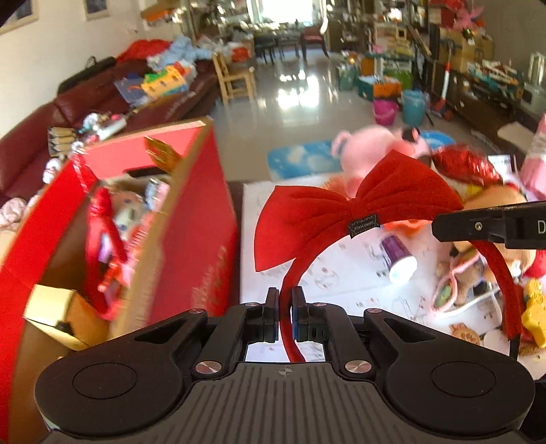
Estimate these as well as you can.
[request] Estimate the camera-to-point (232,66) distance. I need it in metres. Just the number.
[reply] 2.31
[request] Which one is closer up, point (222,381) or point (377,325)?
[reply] point (222,381)
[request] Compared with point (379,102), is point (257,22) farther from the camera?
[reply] Yes
